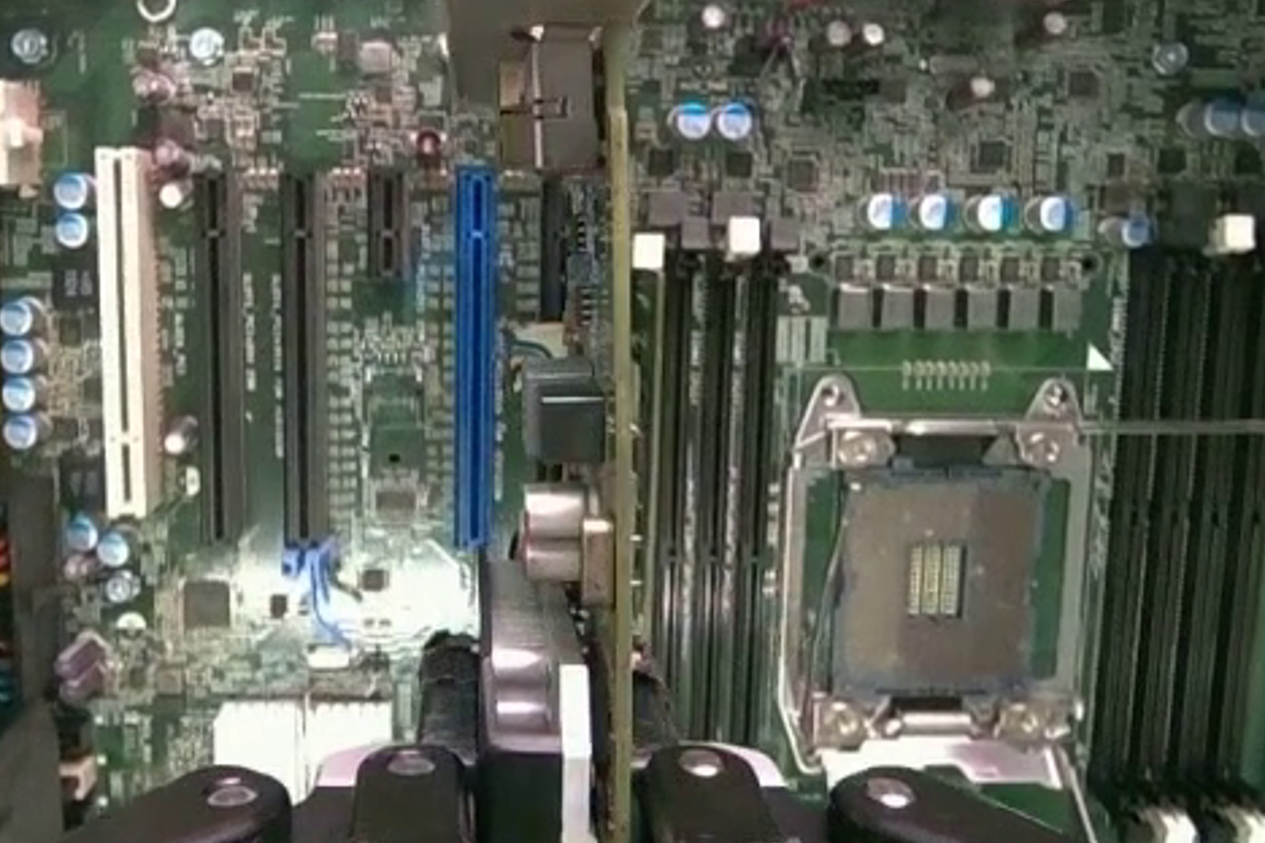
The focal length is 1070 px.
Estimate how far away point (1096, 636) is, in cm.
26.9
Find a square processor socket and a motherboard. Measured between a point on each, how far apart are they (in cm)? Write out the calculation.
Square processor socket: pixel (944, 547), depth ≈ 26.5 cm
Motherboard: pixel (979, 258), depth ≈ 25.6 cm
Difference in the image plane ≈ 7.2 cm
Depth difference = 26.5 - 25.6 = 0.9 cm
Total distance = √(difference in the image plane² + depth difference²) = √(7.2² + 0.9²) = 7.3 cm
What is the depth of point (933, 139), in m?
0.253
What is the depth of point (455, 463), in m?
0.258
